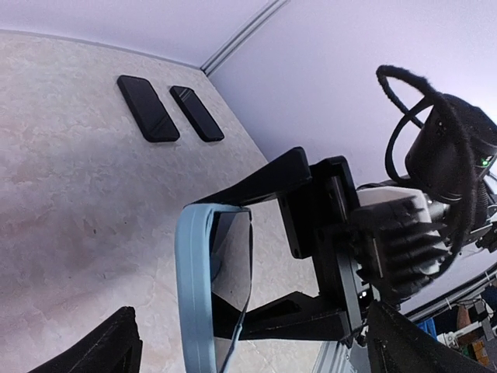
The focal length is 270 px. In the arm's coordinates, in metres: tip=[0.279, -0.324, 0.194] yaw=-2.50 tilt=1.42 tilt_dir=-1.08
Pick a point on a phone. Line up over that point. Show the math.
Phone: pixel (156, 124)
Going straight down, the gripper lands at: (213, 337)
Gap right in the image ≈ -0.047 m
Gap up in the image ≈ 0.360 m
Image right, in the arm's axes = (cos(yaw), sin(yaw)) = (cos(-2.50), sin(-2.50)) = (-0.801, -0.598)
Image up, in the arm's axes = (-sin(yaw), cos(yaw)) = (0.598, -0.801)
Move = gap right · image right + gap up · image up = -0.047 · (-0.801, -0.598) + 0.360 · (0.598, -0.801) = (0.253, -0.260) m
Goal = tip + move = (0.279, -0.324) + (0.253, -0.260) = (0.532, -0.584) m
Distance to move = √(0.253² + (-0.260)²) = 0.363 m
Lined up before moving (within 0.02 m)? 0.363 ≥ 0.02, so no
